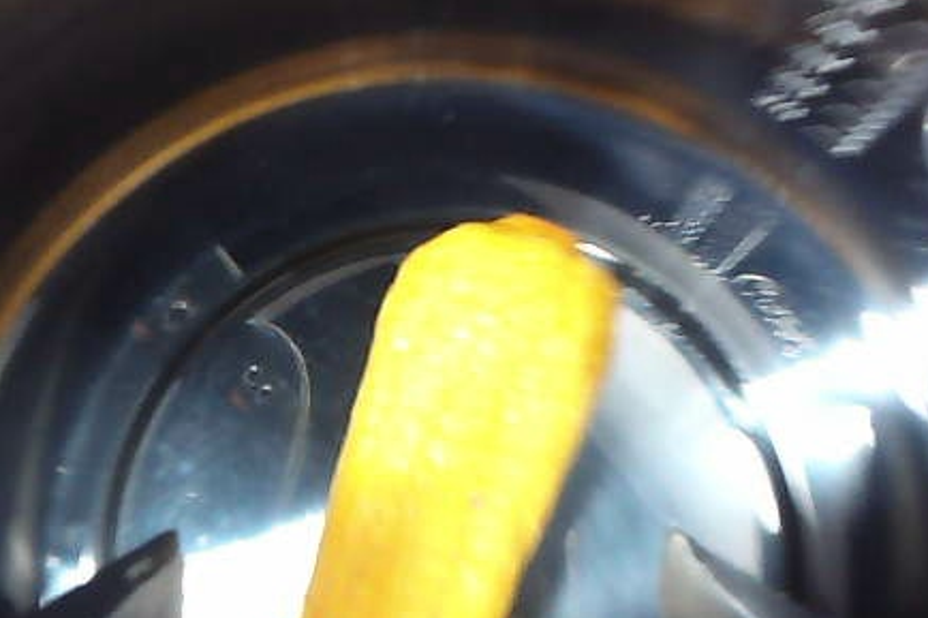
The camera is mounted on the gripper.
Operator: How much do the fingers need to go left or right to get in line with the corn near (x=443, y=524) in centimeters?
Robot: right by 0.3
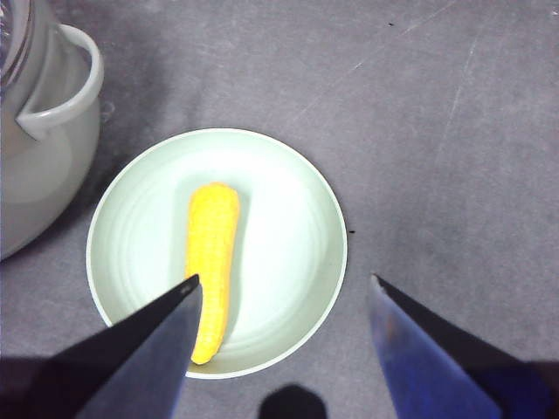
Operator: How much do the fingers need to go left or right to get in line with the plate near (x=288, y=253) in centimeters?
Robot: right by 0.2
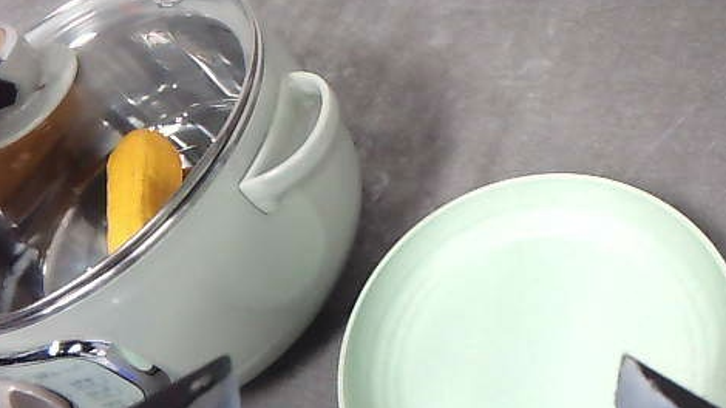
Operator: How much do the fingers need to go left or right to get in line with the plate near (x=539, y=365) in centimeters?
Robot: right by 5.7
